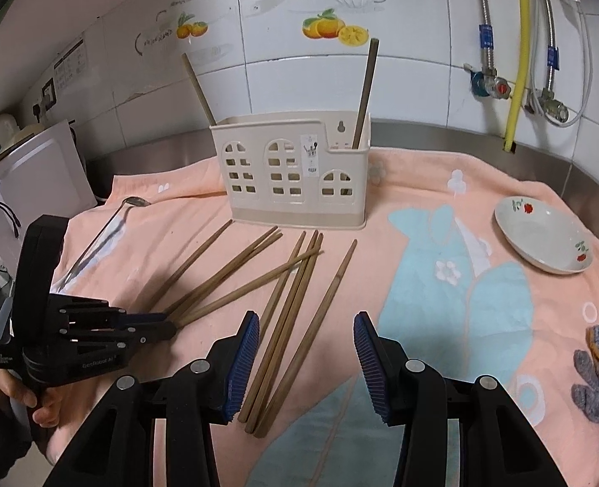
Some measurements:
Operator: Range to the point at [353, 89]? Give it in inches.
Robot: Approximately 13.7 inches.
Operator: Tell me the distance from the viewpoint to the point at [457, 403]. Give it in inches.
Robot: Approximately 2.3 inches.
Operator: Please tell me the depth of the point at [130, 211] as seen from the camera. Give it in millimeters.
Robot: Approximately 405 millimeters.
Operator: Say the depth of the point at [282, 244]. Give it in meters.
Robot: Approximately 0.318 meters.
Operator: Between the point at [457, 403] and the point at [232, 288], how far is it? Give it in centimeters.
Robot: Approximately 24.0 centimeters.
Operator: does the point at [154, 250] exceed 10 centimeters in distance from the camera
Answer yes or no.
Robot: Yes.
